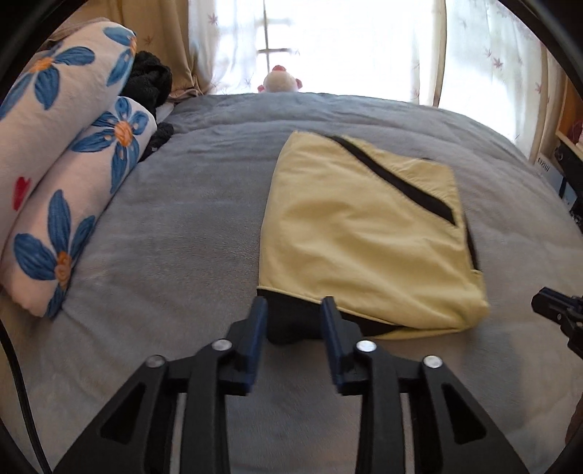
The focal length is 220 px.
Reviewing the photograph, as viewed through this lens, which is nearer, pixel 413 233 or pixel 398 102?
pixel 413 233

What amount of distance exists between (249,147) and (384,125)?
379 millimetres

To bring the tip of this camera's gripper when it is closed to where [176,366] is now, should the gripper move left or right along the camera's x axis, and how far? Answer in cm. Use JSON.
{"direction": "left", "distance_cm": 4.3}

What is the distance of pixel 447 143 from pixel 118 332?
827 mm

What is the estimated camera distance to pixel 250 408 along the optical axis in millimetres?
169

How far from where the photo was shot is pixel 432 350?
0.628 feet

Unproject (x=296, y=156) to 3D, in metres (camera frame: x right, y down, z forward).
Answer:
(0.008, -0.128, 0.297)

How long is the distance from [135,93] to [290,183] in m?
0.64

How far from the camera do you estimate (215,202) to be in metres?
0.33

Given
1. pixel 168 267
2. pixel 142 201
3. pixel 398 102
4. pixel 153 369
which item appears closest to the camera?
pixel 153 369

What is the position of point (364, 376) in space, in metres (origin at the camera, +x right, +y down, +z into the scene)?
(0.026, 0.045, 0.067)

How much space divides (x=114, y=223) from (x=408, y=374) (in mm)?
460

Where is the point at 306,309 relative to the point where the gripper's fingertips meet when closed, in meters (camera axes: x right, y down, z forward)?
(0.014, 0.017, 0.057)

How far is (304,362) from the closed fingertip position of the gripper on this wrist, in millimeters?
104

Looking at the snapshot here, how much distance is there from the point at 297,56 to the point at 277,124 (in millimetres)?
545

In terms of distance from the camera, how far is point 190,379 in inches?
2.36

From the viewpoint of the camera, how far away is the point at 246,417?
0.16 metres

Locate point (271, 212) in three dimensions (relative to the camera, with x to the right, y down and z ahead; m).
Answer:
(-0.021, -0.039, 0.245)

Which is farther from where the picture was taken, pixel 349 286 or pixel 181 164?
pixel 181 164

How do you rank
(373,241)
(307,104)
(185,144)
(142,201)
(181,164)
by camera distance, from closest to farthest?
(373,241) → (142,201) → (181,164) → (185,144) → (307,104)

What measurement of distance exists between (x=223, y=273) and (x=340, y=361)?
211 millimetres

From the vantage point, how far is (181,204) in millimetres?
333

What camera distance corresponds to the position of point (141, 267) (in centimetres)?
26.3

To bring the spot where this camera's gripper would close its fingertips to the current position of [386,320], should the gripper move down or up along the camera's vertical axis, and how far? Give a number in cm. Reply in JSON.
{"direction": "down", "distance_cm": 3.3}

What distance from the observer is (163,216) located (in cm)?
32.1

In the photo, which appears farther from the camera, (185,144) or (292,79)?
(292,79)

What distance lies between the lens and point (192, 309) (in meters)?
0.23
